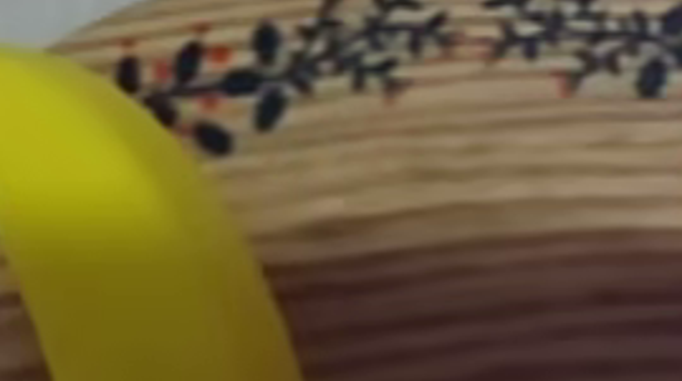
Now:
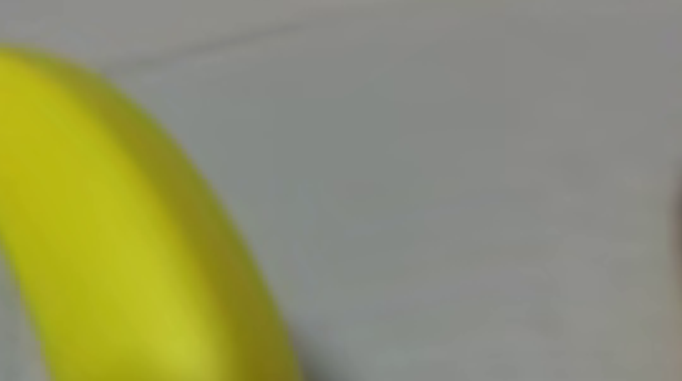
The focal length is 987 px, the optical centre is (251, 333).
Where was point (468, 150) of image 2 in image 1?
out of view
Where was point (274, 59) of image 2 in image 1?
out of view
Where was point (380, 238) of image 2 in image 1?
out of view
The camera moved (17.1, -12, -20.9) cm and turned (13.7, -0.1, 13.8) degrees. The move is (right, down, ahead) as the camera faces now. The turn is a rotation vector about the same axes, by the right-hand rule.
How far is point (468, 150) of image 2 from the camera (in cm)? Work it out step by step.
In image 1: out of view, so can't triangulate
Depth ≈ 39.3 cm
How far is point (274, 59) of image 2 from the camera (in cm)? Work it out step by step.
In image 1: out of view, so can't triangulate
Depth ≈ 43.6 cm
